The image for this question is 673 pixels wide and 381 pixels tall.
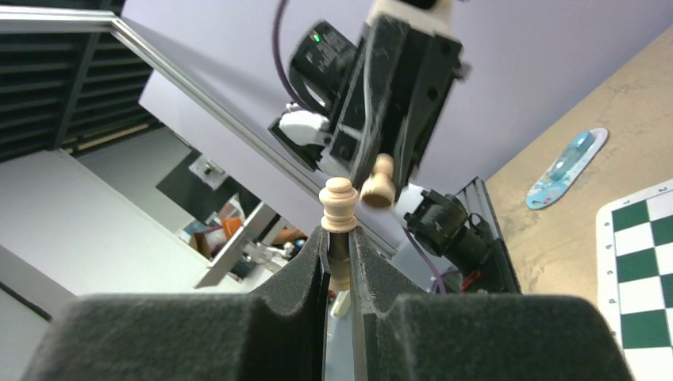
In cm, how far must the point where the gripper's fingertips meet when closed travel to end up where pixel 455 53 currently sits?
14.0

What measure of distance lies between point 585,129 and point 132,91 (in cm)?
346.5

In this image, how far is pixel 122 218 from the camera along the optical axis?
2.76m

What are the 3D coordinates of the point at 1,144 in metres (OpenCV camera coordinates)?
(-2.288, -0.350, 2.289)

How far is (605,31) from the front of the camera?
63.1 cm

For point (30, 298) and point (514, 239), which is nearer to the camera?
point (514, 239)

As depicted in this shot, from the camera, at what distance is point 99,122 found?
3021mm

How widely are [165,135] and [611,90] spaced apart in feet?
12.95

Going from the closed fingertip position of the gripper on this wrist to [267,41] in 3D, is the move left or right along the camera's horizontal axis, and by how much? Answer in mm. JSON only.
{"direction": "left", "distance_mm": 170}

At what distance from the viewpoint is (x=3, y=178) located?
2369 mm

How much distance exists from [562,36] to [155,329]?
82.0 cm

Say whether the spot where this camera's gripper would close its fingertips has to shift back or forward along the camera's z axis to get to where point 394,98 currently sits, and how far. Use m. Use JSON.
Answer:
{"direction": "forward", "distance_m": 0.056}

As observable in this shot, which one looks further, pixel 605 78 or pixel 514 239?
pixel 605 78

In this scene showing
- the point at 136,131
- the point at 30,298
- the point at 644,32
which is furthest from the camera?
the point at 136,131

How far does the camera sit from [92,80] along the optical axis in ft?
8.42

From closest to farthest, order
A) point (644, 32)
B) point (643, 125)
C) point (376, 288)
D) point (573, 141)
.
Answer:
point (376, 288)
point (643, 125)
point (573, 141)
point (644, 32)

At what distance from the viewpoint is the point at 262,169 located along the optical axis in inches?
42.20

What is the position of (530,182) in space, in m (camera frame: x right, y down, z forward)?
(0.343, -0.026, 0.626)

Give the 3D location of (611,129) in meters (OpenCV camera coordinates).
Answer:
(0.421, -0.104, 0.534)

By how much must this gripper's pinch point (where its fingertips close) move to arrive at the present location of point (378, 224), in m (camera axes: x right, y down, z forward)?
(0.095, 0.059, 0.771)

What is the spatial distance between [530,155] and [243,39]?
2.212 ft

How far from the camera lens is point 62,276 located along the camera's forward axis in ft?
7.41

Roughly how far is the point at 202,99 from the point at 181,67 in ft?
0.35

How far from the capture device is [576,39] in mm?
646

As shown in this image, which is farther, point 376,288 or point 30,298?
point 30,298

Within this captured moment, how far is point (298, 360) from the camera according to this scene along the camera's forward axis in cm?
5.5

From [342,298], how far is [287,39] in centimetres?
65.1
